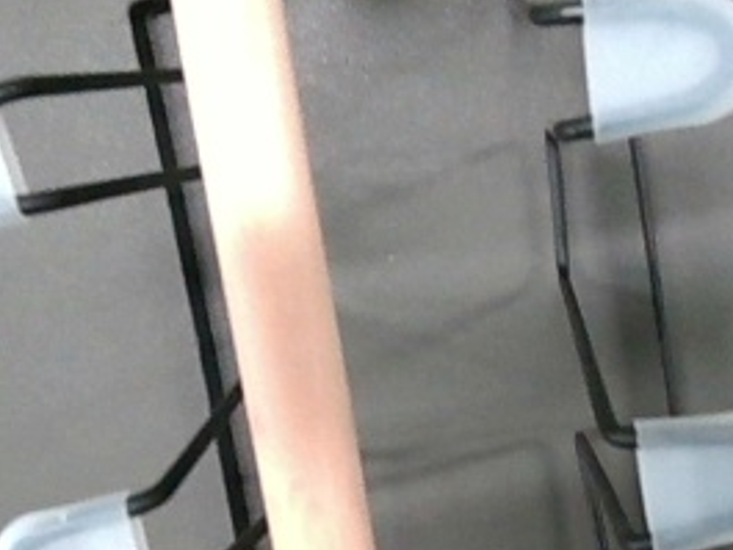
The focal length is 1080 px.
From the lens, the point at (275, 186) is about 13.2 cm away.
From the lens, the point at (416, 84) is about 30.5 cm away.
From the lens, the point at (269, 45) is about 13.2 cm away.
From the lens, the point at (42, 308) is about 32.6 cm away.
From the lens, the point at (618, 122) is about 15.4 cm away.
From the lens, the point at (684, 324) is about 30.1 cm away.
